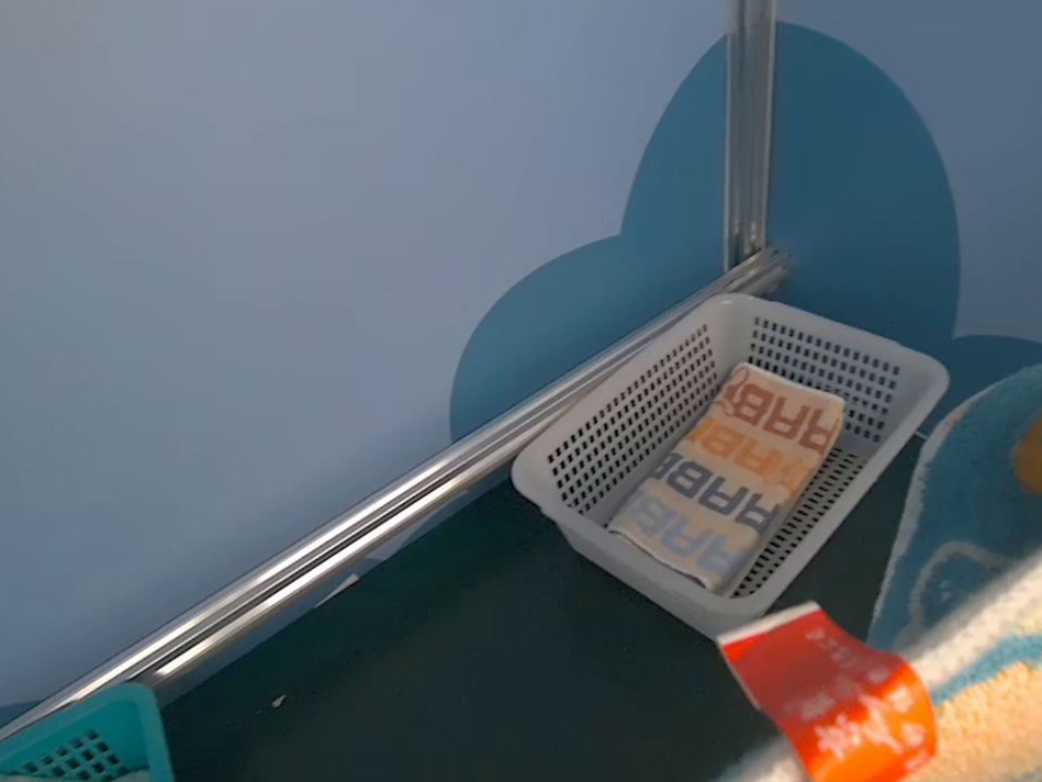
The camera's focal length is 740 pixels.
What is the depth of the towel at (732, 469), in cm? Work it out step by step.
Physical span ≈ 12.2 cm
Opposite edges: (689, 435), (784, 510)
Span in pixels = √((784 − 689)² + (510 − 435)²) = 121 px
Distance from the camera = focal length × physical span ÷ span in pixels = 740 × 12.2 ÷ 121 = 74.6 cm
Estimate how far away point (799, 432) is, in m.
0.741
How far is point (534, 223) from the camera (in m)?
0.675
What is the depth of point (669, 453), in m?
0.740
